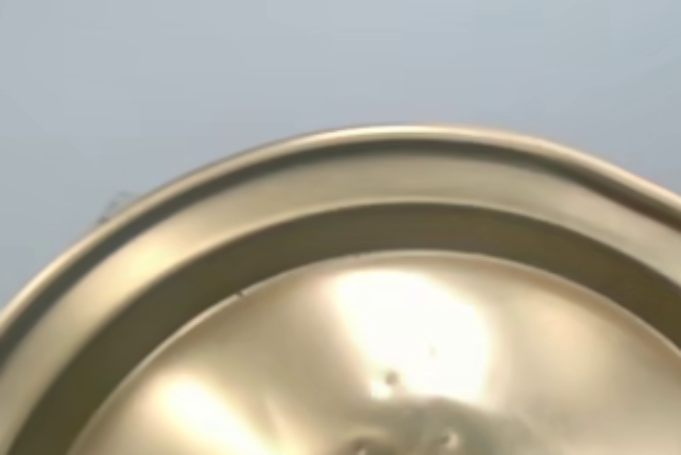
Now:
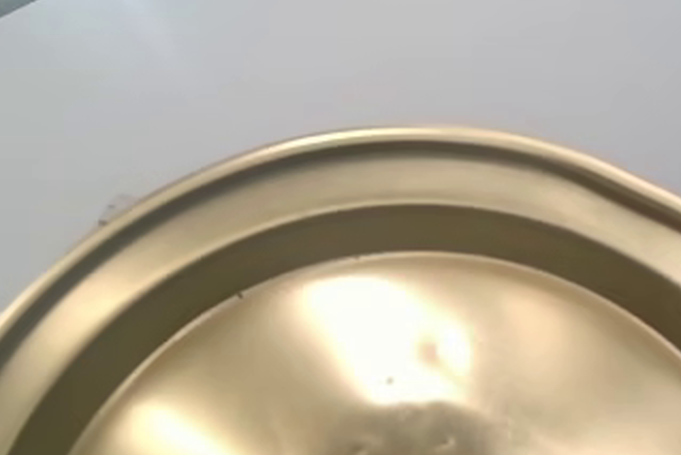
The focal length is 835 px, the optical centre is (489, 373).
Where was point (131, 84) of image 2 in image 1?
out of view
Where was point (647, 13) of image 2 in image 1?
out of view
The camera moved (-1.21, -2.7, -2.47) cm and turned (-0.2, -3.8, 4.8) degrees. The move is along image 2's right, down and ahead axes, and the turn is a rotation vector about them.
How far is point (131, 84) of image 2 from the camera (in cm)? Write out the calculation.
Match in image 1: out of view, so can't triangulate
Depth by eye ≈ 40.6 cm
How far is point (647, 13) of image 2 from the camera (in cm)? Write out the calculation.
Match in image 1: out of view, so can't triangulate
Depth by eye ≈ 47.3 cm
